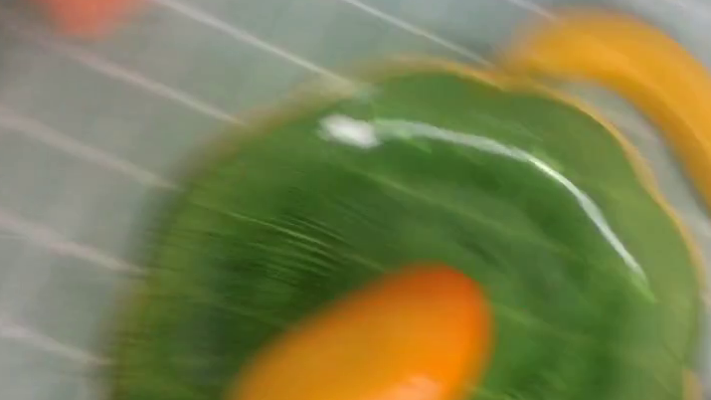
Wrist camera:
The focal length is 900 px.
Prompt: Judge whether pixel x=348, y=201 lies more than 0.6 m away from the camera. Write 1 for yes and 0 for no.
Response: 0

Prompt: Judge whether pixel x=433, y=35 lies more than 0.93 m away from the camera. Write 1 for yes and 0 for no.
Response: 0

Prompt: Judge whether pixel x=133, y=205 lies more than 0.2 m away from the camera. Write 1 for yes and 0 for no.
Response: 1

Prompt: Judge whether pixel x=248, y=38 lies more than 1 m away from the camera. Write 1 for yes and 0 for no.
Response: 0

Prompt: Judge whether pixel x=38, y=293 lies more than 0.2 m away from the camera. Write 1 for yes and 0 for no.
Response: 1

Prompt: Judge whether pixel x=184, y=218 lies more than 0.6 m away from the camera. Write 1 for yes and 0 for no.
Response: 0

